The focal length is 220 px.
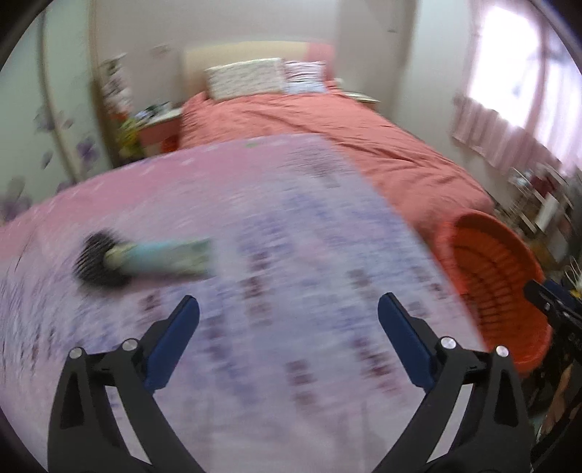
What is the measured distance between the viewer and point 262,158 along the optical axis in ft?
1.07

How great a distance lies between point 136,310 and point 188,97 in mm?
2067

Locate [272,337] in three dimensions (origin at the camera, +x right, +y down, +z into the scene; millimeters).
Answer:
(-12, 73, 150)

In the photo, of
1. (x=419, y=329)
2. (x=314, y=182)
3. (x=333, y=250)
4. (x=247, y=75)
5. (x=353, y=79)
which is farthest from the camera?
(x=353, y=79)

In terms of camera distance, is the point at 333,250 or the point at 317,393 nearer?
the point at 317,393

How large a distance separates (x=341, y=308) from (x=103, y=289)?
8.92 inches

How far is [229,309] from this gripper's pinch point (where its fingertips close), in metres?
0.06

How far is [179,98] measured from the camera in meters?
1.58

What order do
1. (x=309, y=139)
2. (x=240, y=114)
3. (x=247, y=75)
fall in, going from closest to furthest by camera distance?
(x=309, y=139), (x=240, y=114), (x=247, y=75)

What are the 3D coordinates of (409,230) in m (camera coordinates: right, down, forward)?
(0.138, -0.008, 0.232)

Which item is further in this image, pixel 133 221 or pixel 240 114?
pixel 240 114

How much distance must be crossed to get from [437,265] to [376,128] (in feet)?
4.21

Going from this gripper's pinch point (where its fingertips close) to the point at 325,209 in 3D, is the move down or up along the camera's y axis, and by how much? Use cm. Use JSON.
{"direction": "up", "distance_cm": 6.7}

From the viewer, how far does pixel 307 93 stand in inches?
66.67

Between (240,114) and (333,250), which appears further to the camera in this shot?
(240,114)

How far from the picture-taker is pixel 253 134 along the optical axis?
1.03 m

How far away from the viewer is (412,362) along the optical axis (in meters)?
0.07

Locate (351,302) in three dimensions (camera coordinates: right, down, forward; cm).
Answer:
(5.0, 5.3, 17.1)

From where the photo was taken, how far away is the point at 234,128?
1.08 m

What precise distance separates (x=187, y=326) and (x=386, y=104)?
10.560 feet

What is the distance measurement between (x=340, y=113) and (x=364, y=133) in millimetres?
370

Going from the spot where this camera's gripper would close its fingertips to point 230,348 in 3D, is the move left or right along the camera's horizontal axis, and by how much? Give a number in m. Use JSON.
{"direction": "left", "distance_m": 0.043}

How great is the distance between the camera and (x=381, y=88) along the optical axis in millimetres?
2188

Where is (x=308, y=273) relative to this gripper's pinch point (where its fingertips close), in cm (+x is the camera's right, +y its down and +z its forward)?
(1.6, -0.4, 6.0)

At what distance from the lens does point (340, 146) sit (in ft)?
3.18

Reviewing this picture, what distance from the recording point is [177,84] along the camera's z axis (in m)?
1.48

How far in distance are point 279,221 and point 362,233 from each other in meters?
0.09
